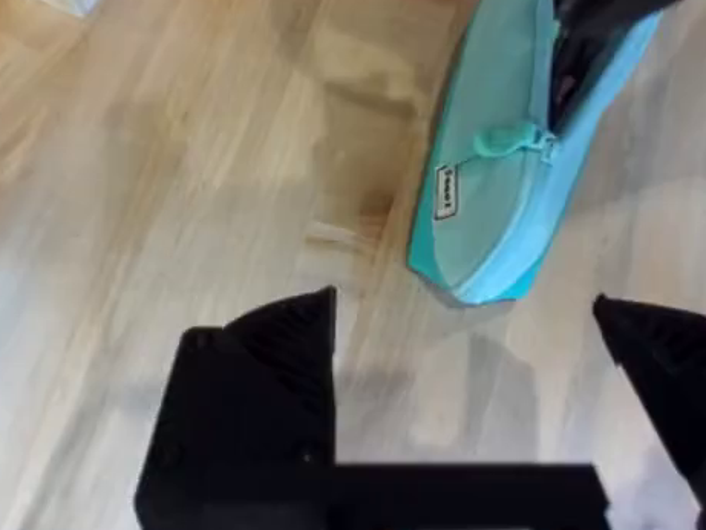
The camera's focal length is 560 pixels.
Checking the spot at (372, 288) against the spot at (178, 397), the one with less depth is the spot at (178, 397).
The distance from the camera to the spot at (319, 215) is 354mm.
The camera is separated from the spot at (431, 405) by 331mm.
Along the depth axis, the spot at (642, 248) lies beyond the spot at (449, 498) by 269mm.
